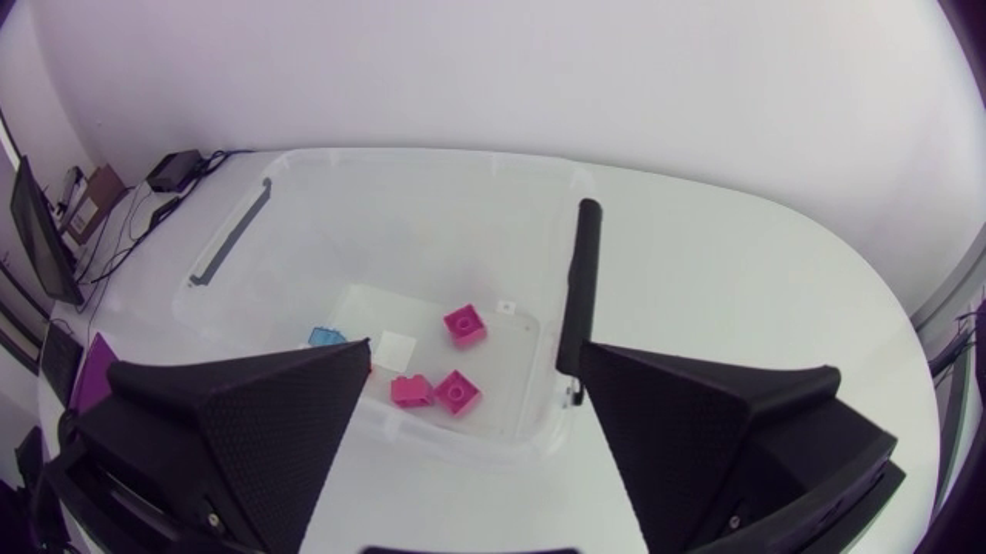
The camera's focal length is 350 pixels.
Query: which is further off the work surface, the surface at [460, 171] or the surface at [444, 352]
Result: the surface at [460, 171]
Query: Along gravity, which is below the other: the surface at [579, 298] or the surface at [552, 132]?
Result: the surface at [552, 132]
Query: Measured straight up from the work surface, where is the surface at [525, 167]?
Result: 17.5 cm
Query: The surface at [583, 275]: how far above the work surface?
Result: 18.2 cm
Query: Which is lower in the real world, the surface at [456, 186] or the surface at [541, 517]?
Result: the surface at [541, 517]
